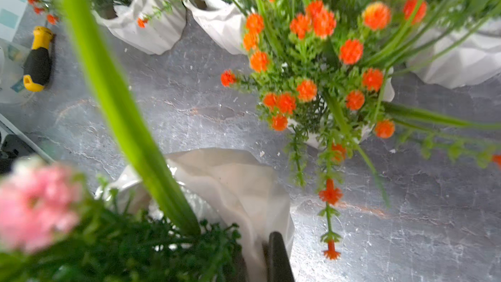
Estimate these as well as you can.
How big is the gap between the gripper tips and the white ribbed pot at column 220, row 18 in cm? No need to be exact. Format: JSON
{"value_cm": 20}
